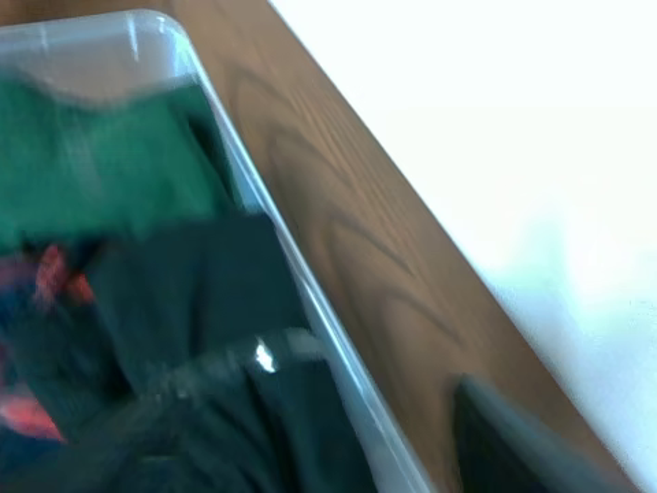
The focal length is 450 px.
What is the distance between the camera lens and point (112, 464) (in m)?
0.059

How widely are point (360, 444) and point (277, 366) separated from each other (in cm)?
6.5

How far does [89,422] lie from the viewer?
8.04 inches

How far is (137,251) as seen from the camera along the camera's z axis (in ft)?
0.764

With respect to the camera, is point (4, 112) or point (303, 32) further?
point (303, 32)

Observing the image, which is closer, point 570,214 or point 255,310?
point 255,310

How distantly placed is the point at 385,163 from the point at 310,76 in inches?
5.46

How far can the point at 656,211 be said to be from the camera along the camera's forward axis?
0.306 m

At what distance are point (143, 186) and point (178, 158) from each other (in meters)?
0.027

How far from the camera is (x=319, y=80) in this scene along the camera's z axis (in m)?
0.515

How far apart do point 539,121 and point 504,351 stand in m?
0.215

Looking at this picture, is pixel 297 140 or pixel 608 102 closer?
pixel 608 102

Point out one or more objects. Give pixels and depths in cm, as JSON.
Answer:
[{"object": "green garment", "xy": [45, 156], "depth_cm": 26.1}, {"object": "white wall", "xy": [567, 163], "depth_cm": 34.2}, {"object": "black garment", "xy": [190, 296], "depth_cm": 22.3}]

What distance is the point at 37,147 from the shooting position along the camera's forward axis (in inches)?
10.34

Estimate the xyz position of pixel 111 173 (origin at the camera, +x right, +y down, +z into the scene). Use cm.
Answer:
(-13.0, -4.4, 26.1)

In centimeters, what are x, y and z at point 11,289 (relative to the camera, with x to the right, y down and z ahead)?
(-17.2, 2.3, 23.4)

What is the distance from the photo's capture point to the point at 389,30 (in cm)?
42.5

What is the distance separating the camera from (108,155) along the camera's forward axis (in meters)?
0.267
